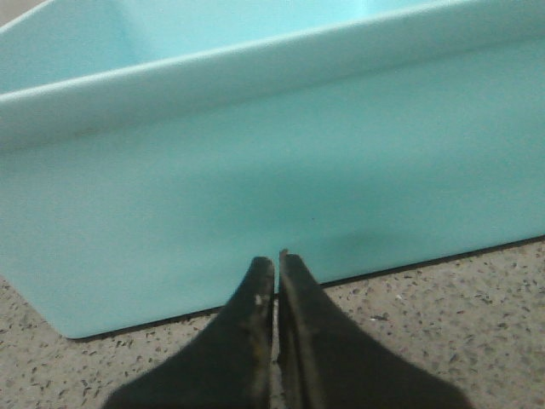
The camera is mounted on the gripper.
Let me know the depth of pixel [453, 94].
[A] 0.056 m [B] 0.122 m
B
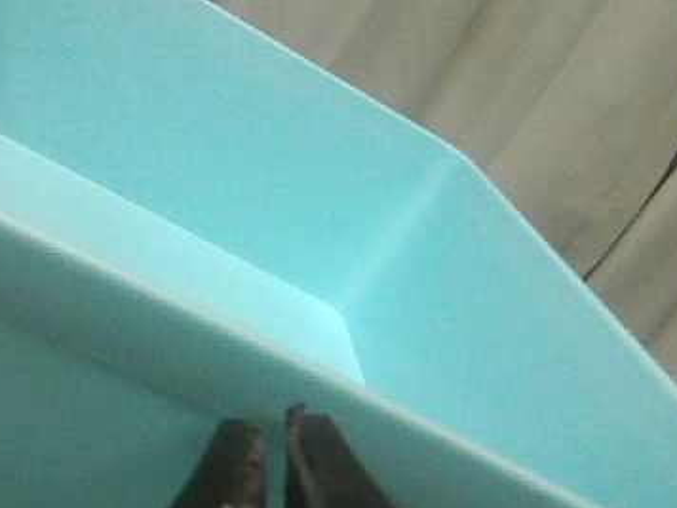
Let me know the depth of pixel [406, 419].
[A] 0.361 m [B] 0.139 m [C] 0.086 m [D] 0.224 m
B
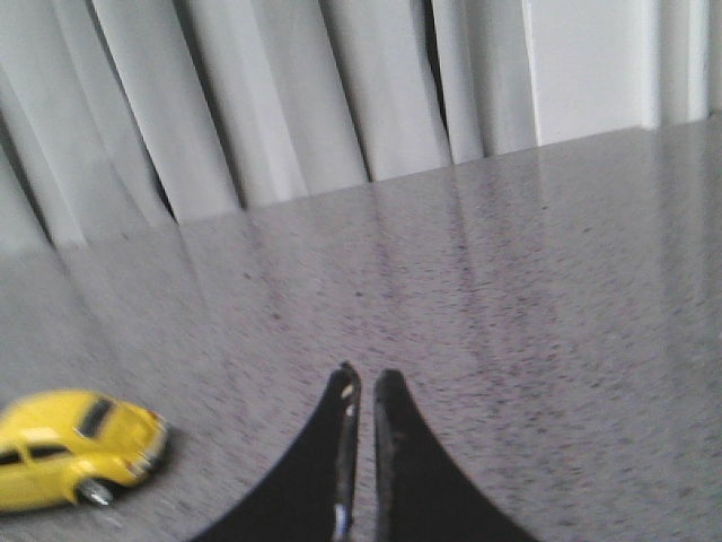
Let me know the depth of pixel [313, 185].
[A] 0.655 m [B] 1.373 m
A
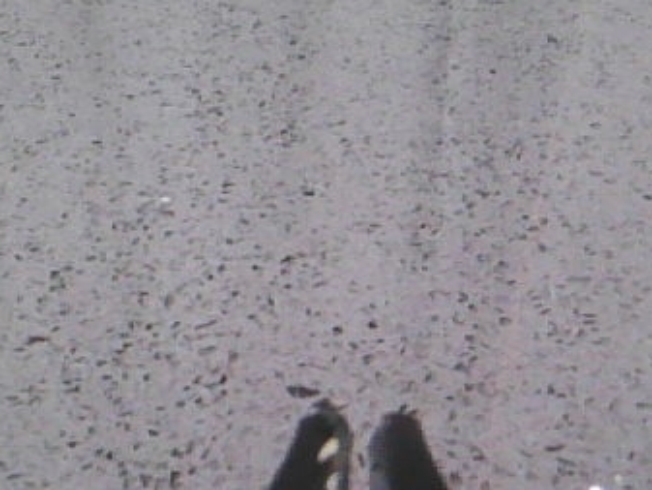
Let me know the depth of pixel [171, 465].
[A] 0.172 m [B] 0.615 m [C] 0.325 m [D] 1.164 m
A
